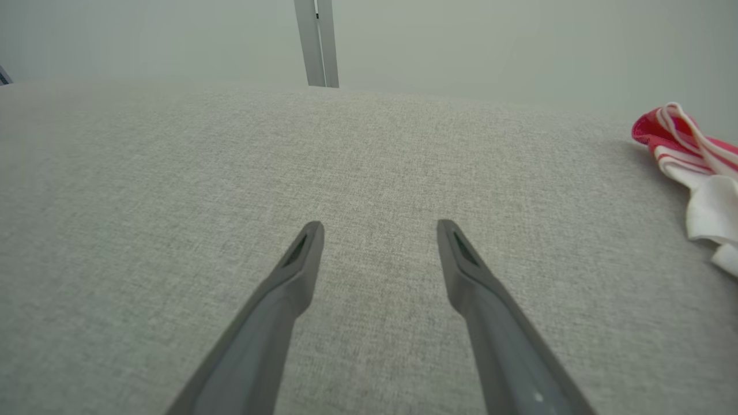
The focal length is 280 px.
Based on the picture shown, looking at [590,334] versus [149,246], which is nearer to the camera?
[590,334]

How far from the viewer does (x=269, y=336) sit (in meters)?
0.065

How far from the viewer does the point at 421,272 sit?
12.3 centimetres

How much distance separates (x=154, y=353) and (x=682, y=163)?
0.280 m

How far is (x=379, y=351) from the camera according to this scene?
0.100 metres

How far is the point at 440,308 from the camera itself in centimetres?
11.1

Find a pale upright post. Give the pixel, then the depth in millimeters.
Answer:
[316,40], 582 millimeters

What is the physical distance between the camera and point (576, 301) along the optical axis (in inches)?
4.43

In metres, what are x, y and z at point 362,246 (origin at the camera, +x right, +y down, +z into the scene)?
(-0.003, 0.019, 0.132)

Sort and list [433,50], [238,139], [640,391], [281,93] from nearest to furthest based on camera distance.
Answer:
[640,391] → [238,139] → [281,93] → [433,50]

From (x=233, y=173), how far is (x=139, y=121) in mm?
139

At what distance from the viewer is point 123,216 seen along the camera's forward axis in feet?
0.491

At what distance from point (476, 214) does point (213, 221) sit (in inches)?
5.36

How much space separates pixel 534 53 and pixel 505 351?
2.007 ft

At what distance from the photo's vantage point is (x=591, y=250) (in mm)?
131

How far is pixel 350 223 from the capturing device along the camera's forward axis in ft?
0.469

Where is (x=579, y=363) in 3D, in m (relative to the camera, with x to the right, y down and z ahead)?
(0.074, 0.055, 0.096)
